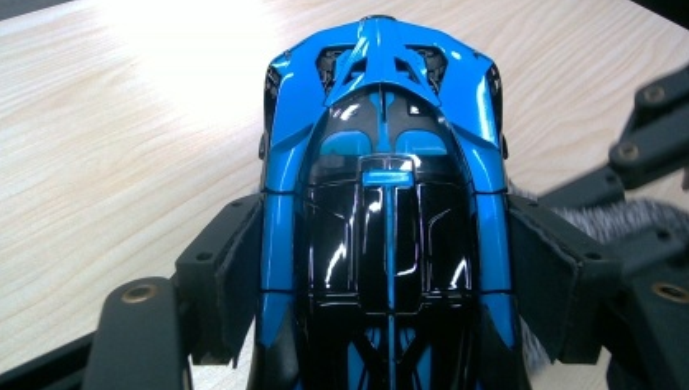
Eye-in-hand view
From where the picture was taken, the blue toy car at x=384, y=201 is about 80 millimeters away.
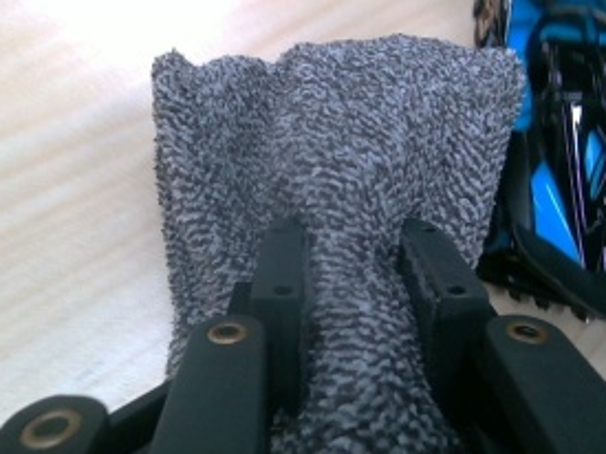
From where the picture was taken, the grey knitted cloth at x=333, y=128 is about 96 millimeters away.
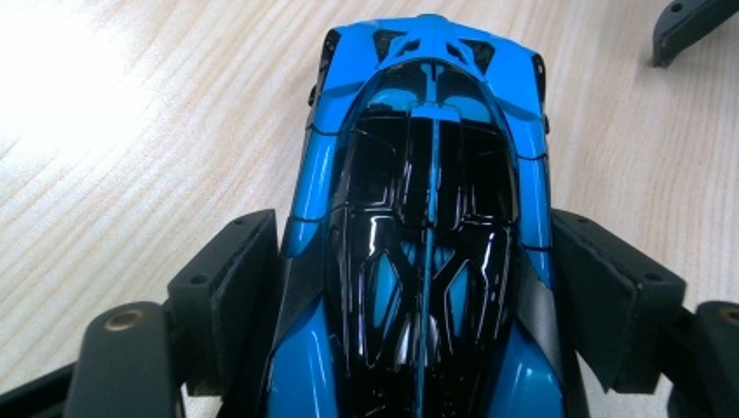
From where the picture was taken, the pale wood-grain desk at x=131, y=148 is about 123 millimeters away.
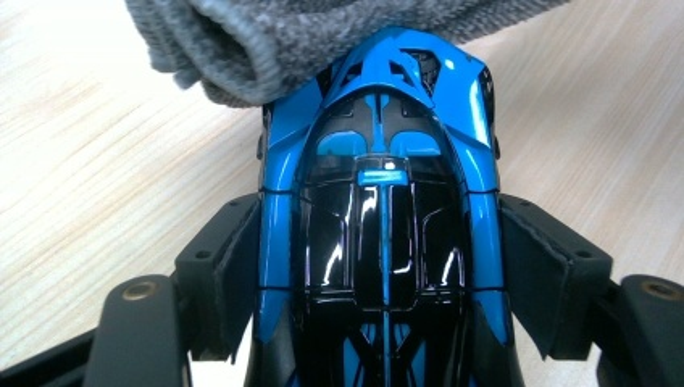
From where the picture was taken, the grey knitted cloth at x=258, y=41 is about 87 millimeters away.
